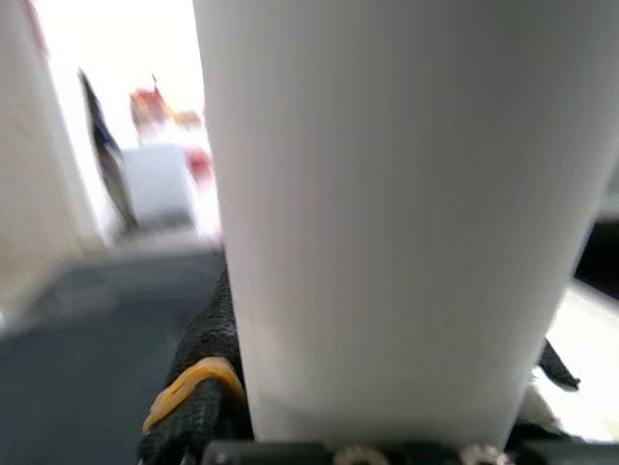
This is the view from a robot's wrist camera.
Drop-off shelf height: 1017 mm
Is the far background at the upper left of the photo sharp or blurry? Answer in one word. Blurry
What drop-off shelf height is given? The drop-off shelf height given is 1017 mm.
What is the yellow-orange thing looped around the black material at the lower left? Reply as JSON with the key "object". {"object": "band"}
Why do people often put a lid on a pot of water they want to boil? A lid traps heat and steam, so the water boils sooner.
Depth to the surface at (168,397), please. Roughly 6.5 centimeters.
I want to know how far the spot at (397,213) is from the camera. Roughly 4.7 centimeters.
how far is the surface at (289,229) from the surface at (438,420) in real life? Roughly 4.1 centimeters.
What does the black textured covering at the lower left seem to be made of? It seems to be made of a woven or mesh fabric.
